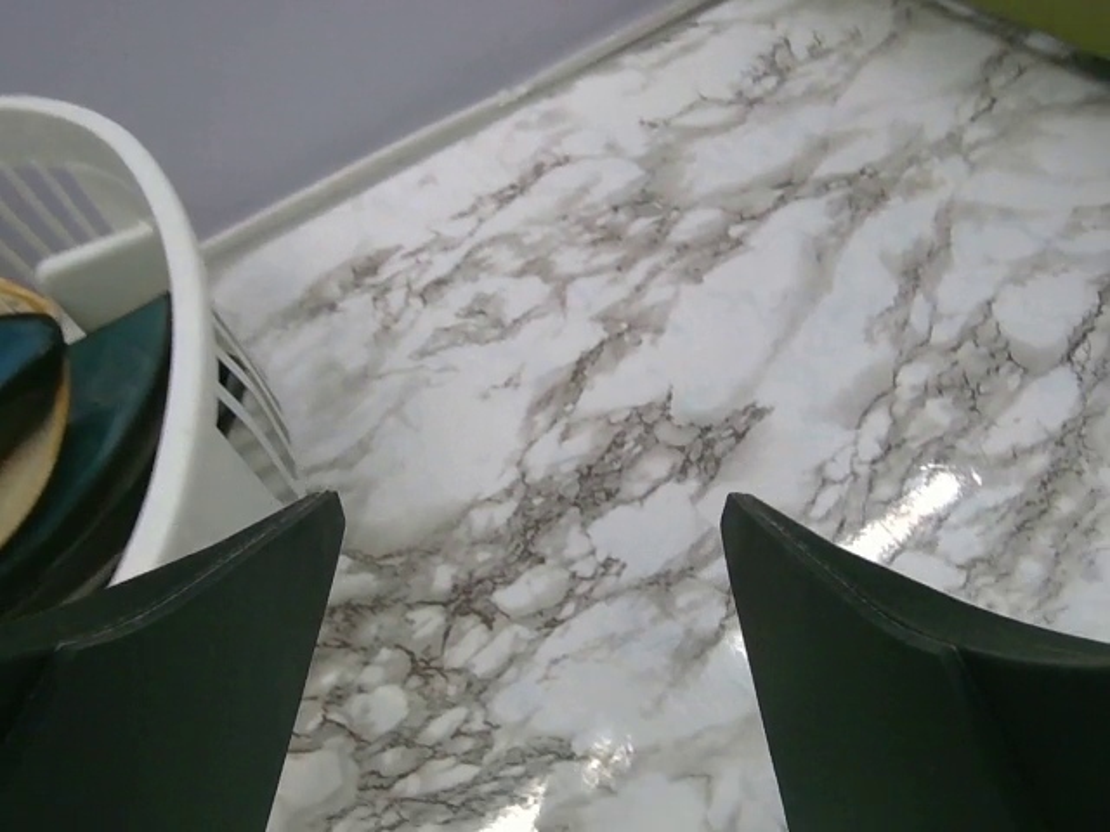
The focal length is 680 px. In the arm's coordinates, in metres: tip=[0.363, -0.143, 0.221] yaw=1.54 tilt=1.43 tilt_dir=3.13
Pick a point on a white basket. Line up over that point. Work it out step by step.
White basket: pixel (94, 224)
Going straight down, the gripper lands at: (601, 688)
Error right in the picture ≈ -0.267 m
Error up in the picture ≈ 0.228 m
Picture right, in the arm's axes = (cos(yaw), sin(yaw)) = (cos(1.54), sin(1.54)) = (0.031, 1.000)
Picture up, in the arm's axes = (-sin(yaw), cos(yaw)) = (-1.000, 0.031)
Move = error right · picture right + error up · picture up = -0.267 · (0.031, 1.000) + 0.228 · (-1.000, 0.031) = (-0.236, -0.260) m
Goal = tip + move = (0.363, -0.143) + (-0.236, -0.260) = (0.127, -0.403) m
Distance to move = √((-0.236)² + (-0.260)²) = 0.351 m
Already lined up (within 0.02 m)? 0.351 ≥ 0.02, so no
